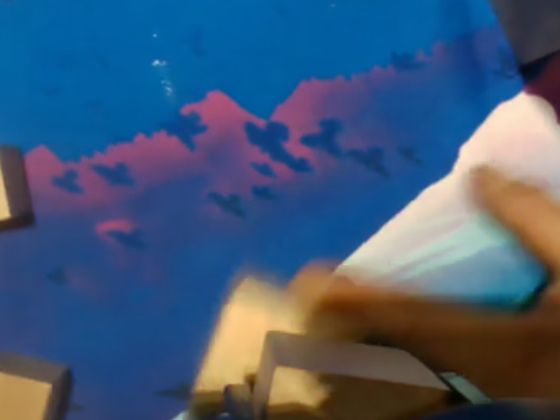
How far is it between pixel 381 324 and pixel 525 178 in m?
0.098

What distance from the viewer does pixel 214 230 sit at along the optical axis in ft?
0.999

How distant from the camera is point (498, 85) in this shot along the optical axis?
1.016 feet

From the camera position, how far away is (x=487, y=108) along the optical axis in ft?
1.016

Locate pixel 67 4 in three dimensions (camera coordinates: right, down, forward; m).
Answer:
(-0.087, -0.084, 0.297)

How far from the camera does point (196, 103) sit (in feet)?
0.992

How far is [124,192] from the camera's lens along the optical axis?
302 mm

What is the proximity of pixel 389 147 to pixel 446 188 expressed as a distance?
2.9cm

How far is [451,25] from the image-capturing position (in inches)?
12.11

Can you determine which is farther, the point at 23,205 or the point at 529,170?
the point at 529,170

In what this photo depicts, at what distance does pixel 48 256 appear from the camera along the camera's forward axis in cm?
30.1

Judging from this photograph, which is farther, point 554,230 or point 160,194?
point 160,194

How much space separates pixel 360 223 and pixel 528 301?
0.076 metres

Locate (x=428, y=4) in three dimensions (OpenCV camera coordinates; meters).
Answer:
(0.060, -0.083, 0.307)

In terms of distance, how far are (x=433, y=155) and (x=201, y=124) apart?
3.80 inches

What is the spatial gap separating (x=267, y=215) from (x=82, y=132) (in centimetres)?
8.4

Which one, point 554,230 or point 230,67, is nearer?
point 554,230

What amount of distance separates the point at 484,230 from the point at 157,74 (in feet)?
0.490

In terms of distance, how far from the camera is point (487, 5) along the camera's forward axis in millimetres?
308

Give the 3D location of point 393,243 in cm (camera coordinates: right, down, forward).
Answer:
(4.7, 1.4, 30.9)

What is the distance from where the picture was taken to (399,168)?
1.012 feet
